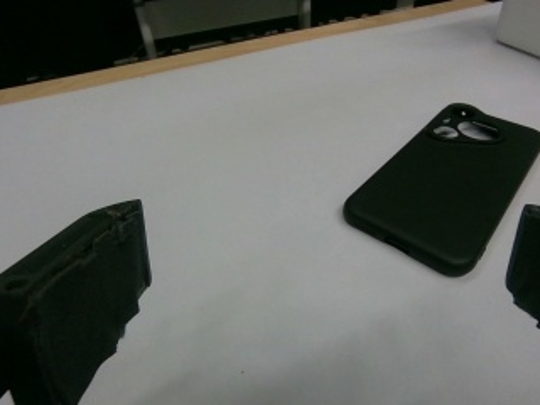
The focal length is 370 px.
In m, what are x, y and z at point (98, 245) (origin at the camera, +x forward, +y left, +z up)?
(0.074, 0.034, -0.008)

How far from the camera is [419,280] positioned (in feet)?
0.588

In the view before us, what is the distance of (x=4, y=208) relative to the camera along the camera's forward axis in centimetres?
23.3

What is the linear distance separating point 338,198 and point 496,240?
0.093 metres

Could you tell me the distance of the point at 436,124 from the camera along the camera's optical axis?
267 mm

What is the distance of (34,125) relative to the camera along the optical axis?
0.309 m

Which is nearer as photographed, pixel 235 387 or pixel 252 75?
pixel 235 387

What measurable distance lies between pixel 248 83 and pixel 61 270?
0.319m

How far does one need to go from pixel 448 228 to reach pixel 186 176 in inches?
6.53

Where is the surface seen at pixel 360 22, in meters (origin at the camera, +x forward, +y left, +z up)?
(0.540, -0.136, 0.271)

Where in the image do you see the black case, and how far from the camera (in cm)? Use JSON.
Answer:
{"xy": [446, 184], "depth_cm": 21.7}

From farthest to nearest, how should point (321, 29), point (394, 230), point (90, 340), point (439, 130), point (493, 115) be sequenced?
1. point (321, 29)
2. point (493, 115)
3. point (439, 130)
4. point (394, 230)
5. point (90, 340)

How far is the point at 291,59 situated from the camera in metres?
0.396

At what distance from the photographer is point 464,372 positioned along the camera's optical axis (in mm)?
145

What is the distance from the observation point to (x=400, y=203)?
20.8cm

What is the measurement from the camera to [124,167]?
26.0cm

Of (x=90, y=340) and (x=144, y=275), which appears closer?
(x=90, y=340)

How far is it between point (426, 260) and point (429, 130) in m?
0.117
